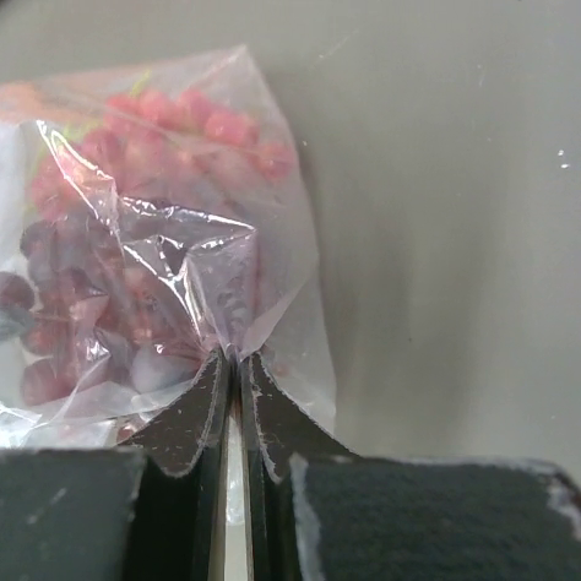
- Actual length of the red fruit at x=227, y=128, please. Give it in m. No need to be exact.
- About 0.03 meters, I think.
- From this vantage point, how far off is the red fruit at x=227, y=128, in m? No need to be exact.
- Approximately 0.25 meters.
